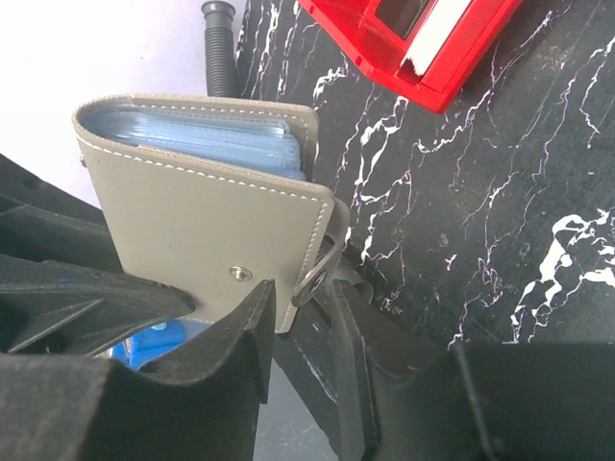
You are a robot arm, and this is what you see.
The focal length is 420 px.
1. Please report the distance between the lens and the spot at (371,163). I need it in cm. Tell me briefly.
43 cm, roughly.
2. please estimate depth for the spot at (549,332)
I need it in cm. Tell me briefly.
29 cm, roughly.
3. Which one is closer up, the spot at (143,312) or the spot at (383,82)? Answer in a sentence.
I'd say the spot at (143,312).
4. I need to know which of the spot at (557,277) and the spot at (162,210) is farther from the camera. Answer in a sentence.
The farther one is the spot at (557,277).
5. camera to the spot at (592,30) distance pls
I need it in cm. Answer in a sentence.
Its depth is about 27 cm.
6. Measure the spot at (592,30) to the spot at (557,277), straight line. I need it in cm. Tell me briefly.
Close to 16 cm.
